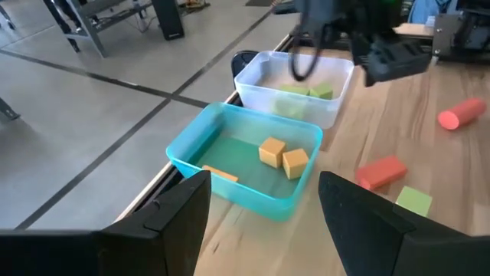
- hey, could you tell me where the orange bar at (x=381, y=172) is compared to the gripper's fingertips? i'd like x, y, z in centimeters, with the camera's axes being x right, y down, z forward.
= (16.9, 2.3, 21.7)
